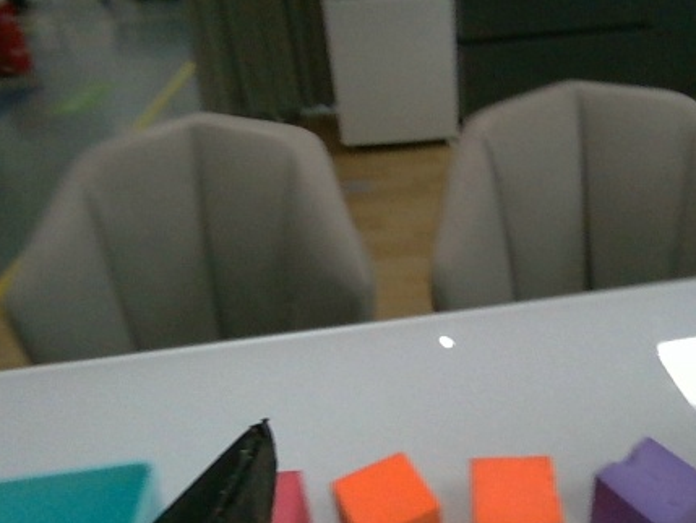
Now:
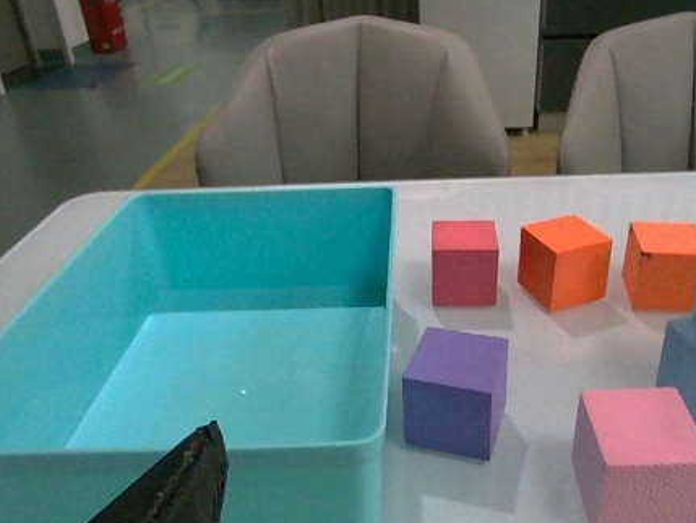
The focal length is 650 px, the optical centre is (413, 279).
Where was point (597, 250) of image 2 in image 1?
[422, 521]
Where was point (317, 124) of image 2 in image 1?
[156, 248]
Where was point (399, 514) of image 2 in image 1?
out of view
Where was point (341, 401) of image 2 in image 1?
out of view
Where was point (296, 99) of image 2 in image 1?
[127, 223]
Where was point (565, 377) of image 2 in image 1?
out of view
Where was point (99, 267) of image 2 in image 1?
out of view
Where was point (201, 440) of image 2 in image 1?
on the gripper
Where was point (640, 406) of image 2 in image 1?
out of view
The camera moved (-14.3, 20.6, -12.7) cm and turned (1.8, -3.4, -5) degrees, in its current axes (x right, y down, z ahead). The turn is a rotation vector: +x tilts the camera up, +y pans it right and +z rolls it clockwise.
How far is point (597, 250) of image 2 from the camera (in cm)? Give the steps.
Match in image 1: (422, 521)
Lens distortion: small
Without the rotation = (422, 521) rotated by (-1.8, 3.4, 5) degrees = (439, 546)
Parallax in y = 546 − 250 = 296 px
Pixels from centre = 546 − 279 = 267 px
Depth = (focal length × move down − pixels from centre × move ahead) ÷ parallax = (650 × 20.6 − 267 × (-12.7)) ÷ 296 = (13390 − (-3390.9)) ÷ 296 = 16780.9 ÷ 296 = 56.7 cm
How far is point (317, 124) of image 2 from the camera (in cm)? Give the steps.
Match in image 1: (156, 248)
Lens distortion: small
Without the rotation = (156, 248) rotated by (-1.8, 3.4, 5) degrees = (203, 249)
Parallax in y = 249 − 124 = 125 px
Pixels from centre = 249 − 279 = -30 px
Depth = (focal length × move down − pixels from centre × move ahead) ÷ parallax = (650 × 20.6 − (-30) × (-12.7)) ÷ 125 = (13390 − 381) ÷ 125 = 13009 ÷ 125 = 104.1 cm
